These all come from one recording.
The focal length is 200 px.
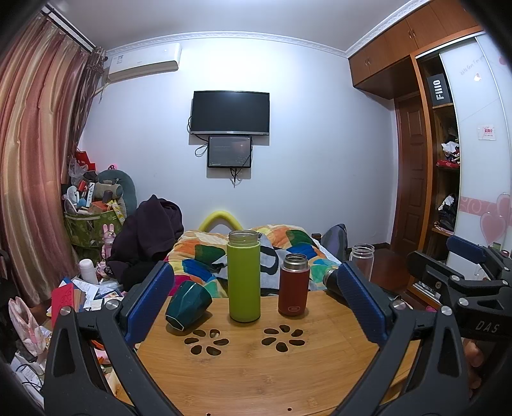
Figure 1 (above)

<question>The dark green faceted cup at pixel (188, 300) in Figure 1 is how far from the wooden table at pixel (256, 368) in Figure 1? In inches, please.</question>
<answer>6.8 in</answer>
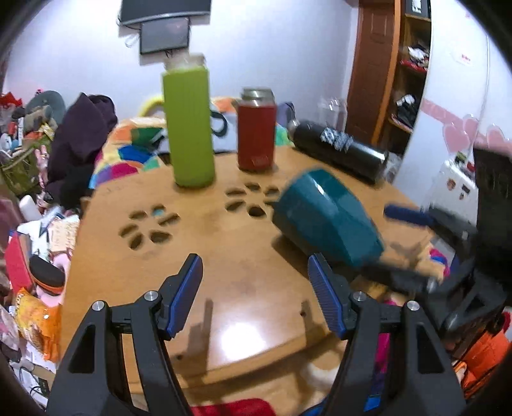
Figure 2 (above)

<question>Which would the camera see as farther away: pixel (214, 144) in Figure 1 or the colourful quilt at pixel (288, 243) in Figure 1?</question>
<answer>Pixel (214, 144) in Figure 1</answer>
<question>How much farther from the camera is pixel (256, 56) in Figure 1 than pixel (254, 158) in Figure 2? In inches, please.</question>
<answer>53.9 in</answer>
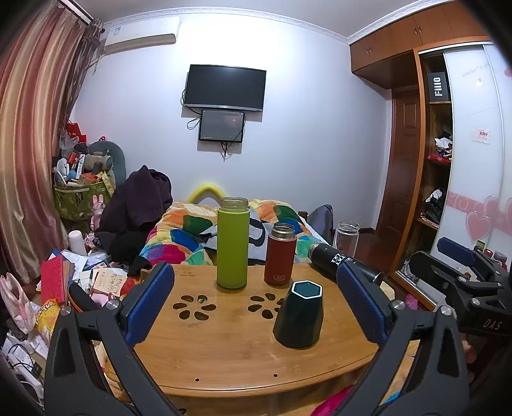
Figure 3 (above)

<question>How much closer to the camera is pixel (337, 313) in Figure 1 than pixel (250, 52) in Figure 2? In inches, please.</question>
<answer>40.4 in</answer>
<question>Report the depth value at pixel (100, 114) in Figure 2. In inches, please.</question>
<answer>23.4 in</answer>
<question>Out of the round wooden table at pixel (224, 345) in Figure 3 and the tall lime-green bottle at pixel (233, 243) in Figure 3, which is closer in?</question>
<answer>The round wooden table</answer>
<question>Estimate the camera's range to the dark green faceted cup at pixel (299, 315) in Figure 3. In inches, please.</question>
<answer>8.9 in</answer>
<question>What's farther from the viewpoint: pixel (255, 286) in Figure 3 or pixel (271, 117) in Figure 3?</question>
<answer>Pixel (271, 117) in Figure 3</answer>
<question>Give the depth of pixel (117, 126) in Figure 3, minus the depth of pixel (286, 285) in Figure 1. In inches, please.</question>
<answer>44.0 in</answer>
